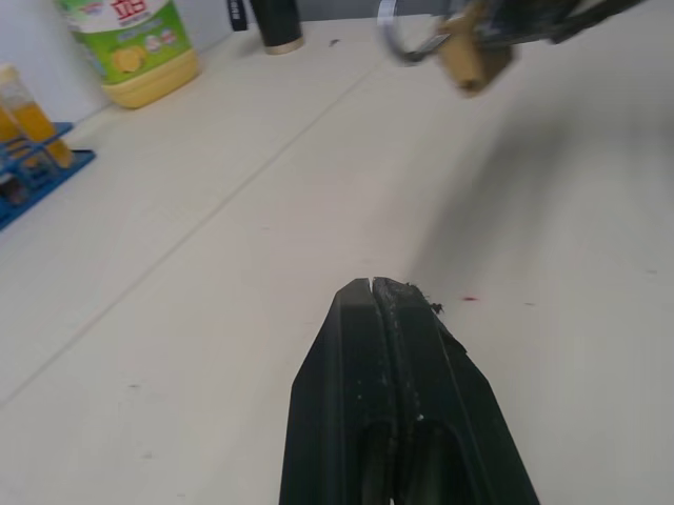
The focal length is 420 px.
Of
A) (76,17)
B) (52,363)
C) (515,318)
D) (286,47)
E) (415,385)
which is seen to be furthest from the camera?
(286,47)

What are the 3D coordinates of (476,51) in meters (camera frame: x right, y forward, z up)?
(0.040, 0.116, 0.058)

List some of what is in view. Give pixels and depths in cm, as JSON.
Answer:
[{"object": "padlock", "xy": [474, 58], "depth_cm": 11.6}]

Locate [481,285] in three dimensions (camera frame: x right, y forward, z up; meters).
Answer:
(0.081, 0.231, -0.016)

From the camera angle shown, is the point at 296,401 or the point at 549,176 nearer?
the point at 296,401

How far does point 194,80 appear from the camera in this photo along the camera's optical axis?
655 millimetres

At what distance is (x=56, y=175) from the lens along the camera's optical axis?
499 mm

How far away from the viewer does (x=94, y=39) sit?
1.800 ft

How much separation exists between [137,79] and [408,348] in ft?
2.180

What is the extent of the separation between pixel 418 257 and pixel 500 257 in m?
0.048

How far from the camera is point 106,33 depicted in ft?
1.802

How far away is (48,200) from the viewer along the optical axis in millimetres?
466

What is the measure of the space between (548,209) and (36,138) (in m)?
0.545

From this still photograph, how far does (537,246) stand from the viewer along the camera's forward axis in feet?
0.792

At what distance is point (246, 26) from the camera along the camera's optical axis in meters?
0.638

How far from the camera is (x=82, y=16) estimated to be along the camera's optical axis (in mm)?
531

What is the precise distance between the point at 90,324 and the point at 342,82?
0.381m

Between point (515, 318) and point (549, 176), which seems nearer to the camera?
point (515, 318)
